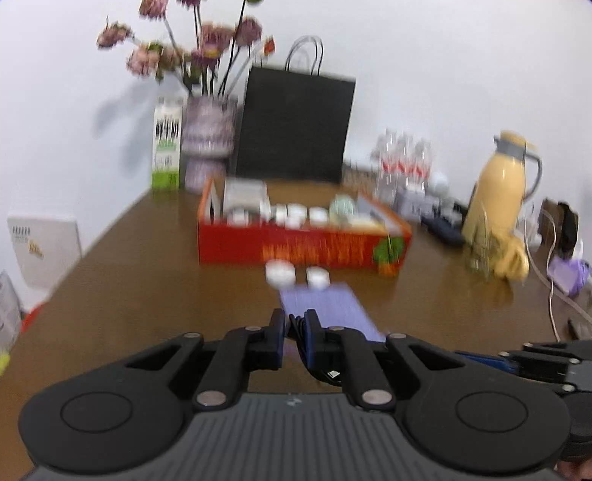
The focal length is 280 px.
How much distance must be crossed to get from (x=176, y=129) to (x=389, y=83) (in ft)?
1.896

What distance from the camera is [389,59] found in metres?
0.640

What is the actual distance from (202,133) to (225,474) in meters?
0.643

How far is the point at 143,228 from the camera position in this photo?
44.7 cm

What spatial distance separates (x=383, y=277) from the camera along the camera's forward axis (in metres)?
0.419

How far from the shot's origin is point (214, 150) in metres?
0.603

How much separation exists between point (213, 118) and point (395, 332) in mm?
551

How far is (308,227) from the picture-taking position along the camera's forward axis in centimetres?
37.3

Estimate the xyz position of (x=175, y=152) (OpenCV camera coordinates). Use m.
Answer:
(-0.291, -0.215, 0.618)

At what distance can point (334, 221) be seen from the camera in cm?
56.2

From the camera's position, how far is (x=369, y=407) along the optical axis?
55 mm

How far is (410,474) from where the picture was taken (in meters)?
0.034

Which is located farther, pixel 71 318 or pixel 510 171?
pixel 510 171

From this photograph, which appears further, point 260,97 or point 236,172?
point 236,172

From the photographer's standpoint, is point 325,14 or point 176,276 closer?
point 176,276

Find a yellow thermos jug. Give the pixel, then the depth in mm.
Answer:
(498, 182), 536 mm

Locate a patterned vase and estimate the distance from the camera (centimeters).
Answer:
(209,137), 58.5 centimeters

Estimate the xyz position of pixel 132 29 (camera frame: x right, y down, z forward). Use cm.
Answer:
(-45.1, -58.6, 51.5)

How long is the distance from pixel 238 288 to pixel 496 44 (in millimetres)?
1091

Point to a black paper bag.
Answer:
(294, 125)
